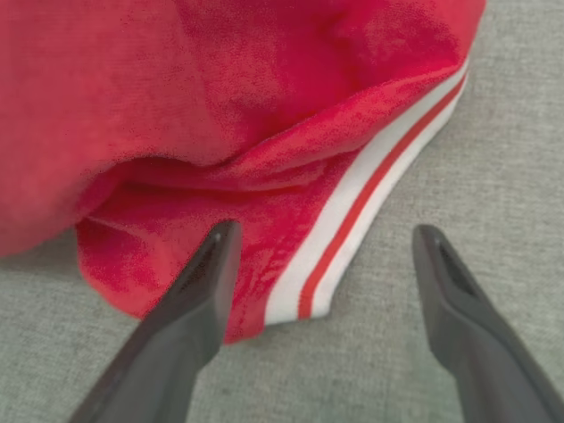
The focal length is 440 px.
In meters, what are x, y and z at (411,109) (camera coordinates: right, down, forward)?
(0.036, -0.029, 0.118)

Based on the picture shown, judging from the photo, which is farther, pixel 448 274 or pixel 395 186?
pixel 395 186

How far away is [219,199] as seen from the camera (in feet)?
0.416

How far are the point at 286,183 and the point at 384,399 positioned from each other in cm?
6.3

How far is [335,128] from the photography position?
0.364 feet

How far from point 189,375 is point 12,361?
95mm

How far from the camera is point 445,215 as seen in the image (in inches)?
4.82

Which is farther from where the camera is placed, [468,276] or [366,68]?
[366,68]

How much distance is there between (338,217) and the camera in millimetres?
126

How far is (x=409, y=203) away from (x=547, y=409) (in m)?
0.075

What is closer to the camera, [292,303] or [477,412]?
[477,412]

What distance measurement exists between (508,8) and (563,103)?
0.163ft

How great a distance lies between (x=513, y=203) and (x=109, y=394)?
0.110m

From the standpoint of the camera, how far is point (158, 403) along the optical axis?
6.7 cm

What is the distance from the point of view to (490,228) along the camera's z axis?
117 millimetres

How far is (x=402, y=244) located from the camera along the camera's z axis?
0.122 m

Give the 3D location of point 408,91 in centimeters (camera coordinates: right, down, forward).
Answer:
(3.2, -3.1, 10.9)

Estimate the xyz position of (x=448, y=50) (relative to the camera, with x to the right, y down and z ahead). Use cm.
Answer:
(4.3, -4.2, 10.8)

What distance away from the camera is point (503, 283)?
11.0 centimetres

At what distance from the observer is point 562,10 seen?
14.9 centimetres

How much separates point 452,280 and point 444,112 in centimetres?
6.5
